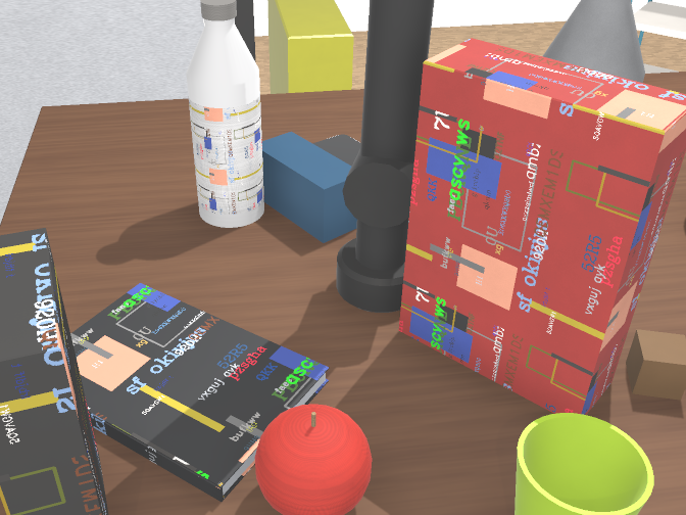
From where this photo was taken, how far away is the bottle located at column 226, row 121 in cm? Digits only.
66.9
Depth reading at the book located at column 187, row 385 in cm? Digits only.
54.0
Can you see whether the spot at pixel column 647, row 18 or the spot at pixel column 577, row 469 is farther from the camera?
spot at pixel column 647, row 18
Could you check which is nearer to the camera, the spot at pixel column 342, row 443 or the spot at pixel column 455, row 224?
spot at pixel column 342, row 443
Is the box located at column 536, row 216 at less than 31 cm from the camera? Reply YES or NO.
NO
